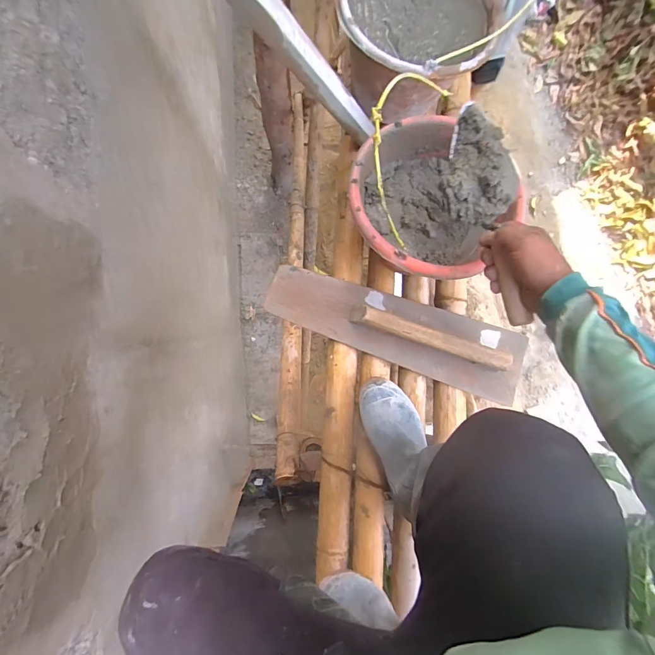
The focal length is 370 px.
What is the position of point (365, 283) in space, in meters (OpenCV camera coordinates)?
(0.082, -0.096, 0.816)

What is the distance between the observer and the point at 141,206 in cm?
112.5

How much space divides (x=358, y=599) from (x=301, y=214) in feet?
4.208

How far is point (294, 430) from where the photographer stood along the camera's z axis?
2.899ft

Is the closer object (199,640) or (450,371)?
(199,640)

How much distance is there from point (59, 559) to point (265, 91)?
7.516 feet

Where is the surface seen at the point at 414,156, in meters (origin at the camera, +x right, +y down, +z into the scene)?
(0.169, -0.330, 0.719)

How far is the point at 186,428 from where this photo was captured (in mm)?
1420

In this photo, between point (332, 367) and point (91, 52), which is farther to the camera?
point (91, 52)

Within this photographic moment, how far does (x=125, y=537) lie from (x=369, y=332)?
0.795 meters

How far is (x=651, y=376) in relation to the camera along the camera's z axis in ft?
1.111

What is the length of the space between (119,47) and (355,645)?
141.0 cm

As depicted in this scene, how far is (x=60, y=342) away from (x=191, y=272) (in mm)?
1016

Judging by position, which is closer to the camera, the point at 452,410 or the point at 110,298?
the point at 452,410

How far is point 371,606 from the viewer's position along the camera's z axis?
2.123 ft

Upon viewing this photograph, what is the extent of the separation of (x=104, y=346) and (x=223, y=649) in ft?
2.128

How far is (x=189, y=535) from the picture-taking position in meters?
1.382

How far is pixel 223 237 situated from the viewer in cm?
236.6

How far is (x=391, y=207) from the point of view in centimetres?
69.4

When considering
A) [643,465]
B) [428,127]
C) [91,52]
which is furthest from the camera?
[91,52]

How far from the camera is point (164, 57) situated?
1.393 meters

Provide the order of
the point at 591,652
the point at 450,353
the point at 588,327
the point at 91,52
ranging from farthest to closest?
the point at 91,52, the point at 450,353, the point at 588,327, the point at 591,652

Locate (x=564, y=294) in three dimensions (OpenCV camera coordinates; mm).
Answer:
(256, -36, 401)
